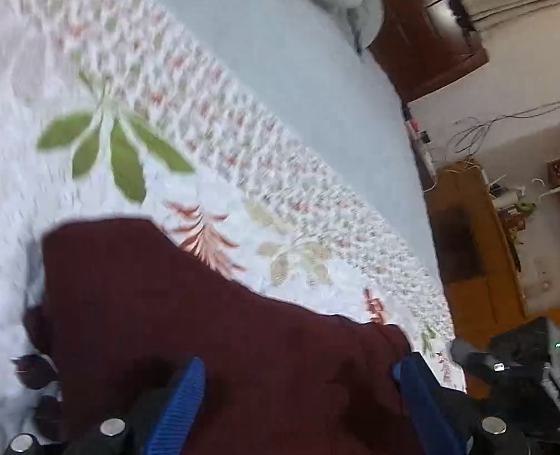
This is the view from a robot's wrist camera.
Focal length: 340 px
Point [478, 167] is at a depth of 200 centimeters.
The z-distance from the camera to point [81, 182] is 18 centimeters.
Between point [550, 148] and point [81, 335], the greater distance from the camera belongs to point [550, 148].
